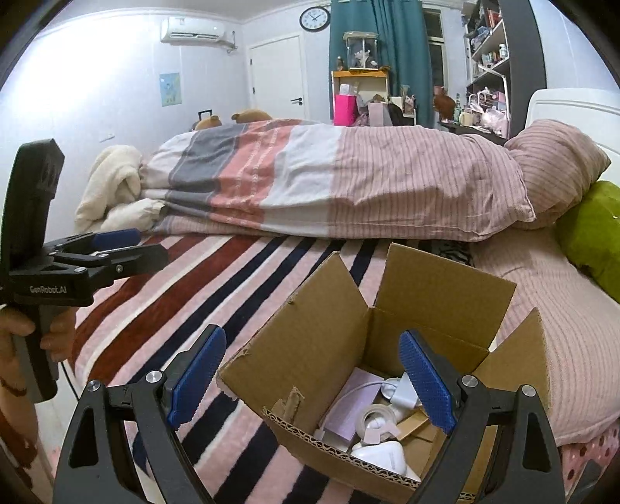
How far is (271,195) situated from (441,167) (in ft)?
1.260

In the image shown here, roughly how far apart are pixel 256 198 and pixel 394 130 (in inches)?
15.48

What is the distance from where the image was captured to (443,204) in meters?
0.396

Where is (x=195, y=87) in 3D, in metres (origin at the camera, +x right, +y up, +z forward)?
(-1.344, 2.091, 2.006)

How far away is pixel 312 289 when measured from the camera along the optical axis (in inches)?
7.25

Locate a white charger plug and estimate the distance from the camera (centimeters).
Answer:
(404, 393), 21.7 centimeters

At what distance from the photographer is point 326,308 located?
7.57 inches

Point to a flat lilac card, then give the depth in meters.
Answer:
(352, 403), 0.219 meters

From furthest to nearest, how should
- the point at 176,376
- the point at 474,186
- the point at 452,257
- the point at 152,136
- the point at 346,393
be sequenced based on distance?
the point at 152,136 > the point at 452,257 > the point at 474,186 > the point at 346,393 > the point at 176,376

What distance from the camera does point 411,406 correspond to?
20.2cm

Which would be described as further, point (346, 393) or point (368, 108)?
point (368, 108)

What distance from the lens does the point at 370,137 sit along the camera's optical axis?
544 millimetres

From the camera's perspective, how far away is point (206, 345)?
9.0 cm

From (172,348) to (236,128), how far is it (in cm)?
65.9

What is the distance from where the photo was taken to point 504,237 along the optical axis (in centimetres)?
38.5

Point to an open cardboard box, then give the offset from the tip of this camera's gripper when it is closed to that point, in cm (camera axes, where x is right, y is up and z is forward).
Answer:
(388, 348), offset (8.9, -6.0, 12.0)

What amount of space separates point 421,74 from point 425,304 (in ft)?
9.416

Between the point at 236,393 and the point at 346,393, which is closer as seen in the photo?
the point at 236,393

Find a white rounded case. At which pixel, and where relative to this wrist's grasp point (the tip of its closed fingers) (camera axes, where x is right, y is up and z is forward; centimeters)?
(381, 456), offset (6.6, -14.2, 3.1)

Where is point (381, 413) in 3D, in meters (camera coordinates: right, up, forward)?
(0.075, -0.153, 0.203)

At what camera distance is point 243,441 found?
0.693 feet
